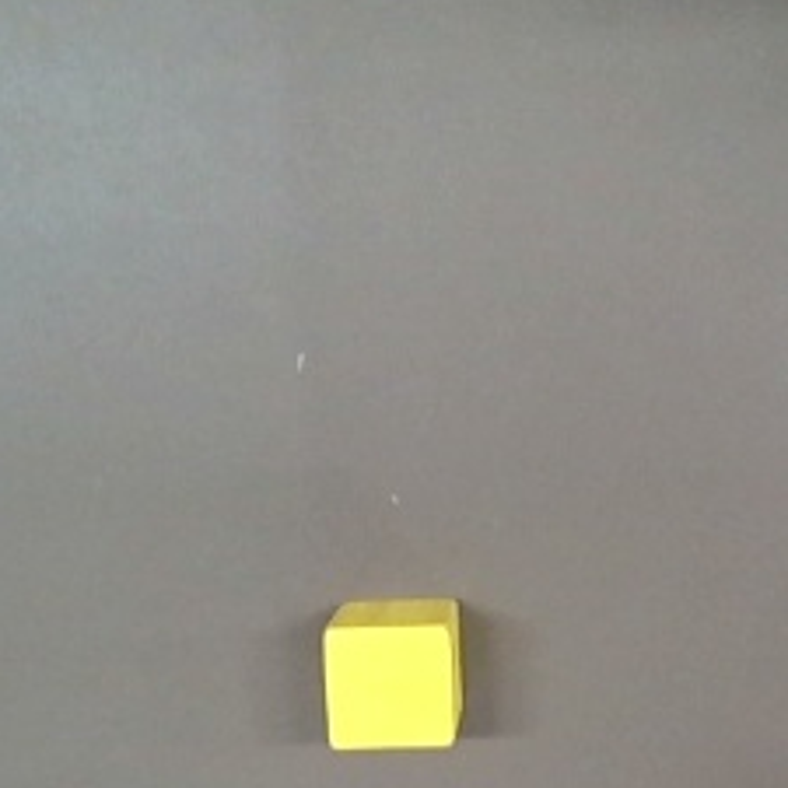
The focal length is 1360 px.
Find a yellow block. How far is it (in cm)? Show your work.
Pixel: (394, 677)
Opposite edges: (394, 600), (394, 751)
Apparent size = 751 − 600 = 151 px
Real size ≈ 6.1 cm
Depth = focal length × real size ÷ apparent size = 1360 × 6.1 ÷ 151 = 54.9 cm
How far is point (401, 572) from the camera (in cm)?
57.1
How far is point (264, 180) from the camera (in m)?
0.538
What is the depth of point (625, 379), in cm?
55.4
